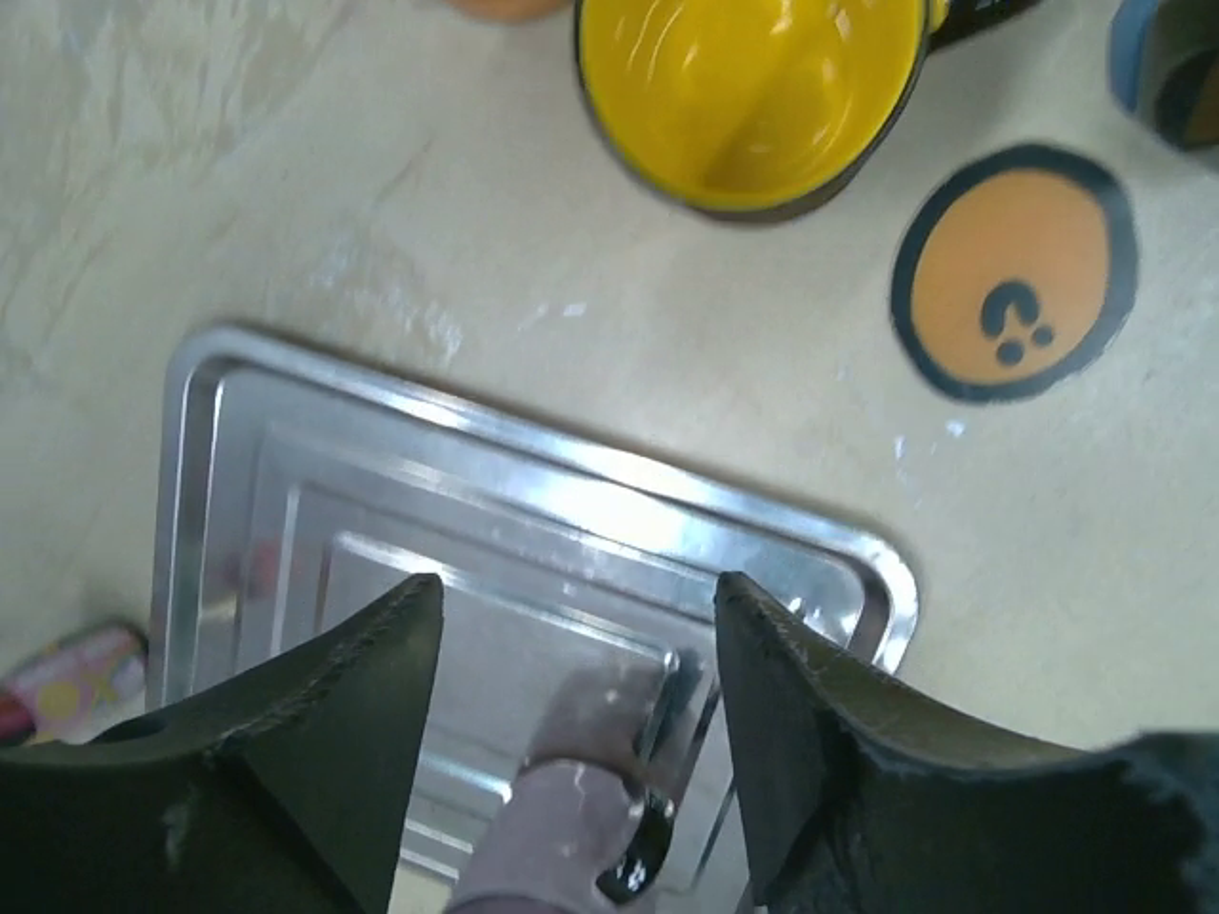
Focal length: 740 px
**How far does the camera sit from the brown coaster located at (1018, 258) in centimetres? Spell it out.**
Twenty-six centimetres

**Where along the depth axis is the yellow cup, counting from the camera in centimetres? Spell it out.**
Twenty-six centimetres

**How wide do my fingers need to spread to hold the brown coaster located at (1018, 258) in centimetres? Spell it out.**
Eight centimetres

